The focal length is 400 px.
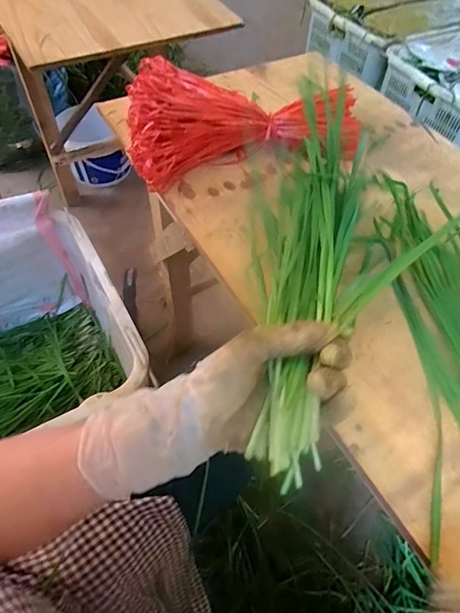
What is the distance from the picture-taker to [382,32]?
1496 millimetres

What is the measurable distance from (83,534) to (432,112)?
1479mm

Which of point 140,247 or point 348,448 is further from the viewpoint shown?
point 140,247

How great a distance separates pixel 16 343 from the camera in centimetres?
95.3

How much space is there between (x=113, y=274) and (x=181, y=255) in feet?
1.545

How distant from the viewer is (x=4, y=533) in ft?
0.909

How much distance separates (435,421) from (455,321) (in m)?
0.116

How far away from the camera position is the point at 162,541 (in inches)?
17.61

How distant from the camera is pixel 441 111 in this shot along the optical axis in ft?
4.180

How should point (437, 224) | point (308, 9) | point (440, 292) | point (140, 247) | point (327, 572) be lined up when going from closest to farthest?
point (440, 292)
point (437, 224)
point (327, 572)
point (140, 247)
point (308, 9)

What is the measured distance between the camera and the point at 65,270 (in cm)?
92.9

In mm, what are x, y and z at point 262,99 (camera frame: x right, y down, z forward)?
(56, -355, 691)

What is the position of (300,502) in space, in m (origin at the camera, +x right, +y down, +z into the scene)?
(0.157, 0.436, 0.895)

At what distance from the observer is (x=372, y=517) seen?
2.816ft

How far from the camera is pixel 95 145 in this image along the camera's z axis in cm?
127.6

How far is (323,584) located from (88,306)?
2.599 feet

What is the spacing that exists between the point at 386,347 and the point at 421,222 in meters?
0.208

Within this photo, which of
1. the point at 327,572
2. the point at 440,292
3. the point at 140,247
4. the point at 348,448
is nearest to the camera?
the point at 348,448

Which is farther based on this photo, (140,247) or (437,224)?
(140,247)

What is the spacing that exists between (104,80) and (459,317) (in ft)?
3.673

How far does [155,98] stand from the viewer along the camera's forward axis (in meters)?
0.523

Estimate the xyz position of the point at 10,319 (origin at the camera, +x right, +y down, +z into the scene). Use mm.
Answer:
(-534, 33, 980)

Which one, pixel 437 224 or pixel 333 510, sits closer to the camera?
pixel 437 224
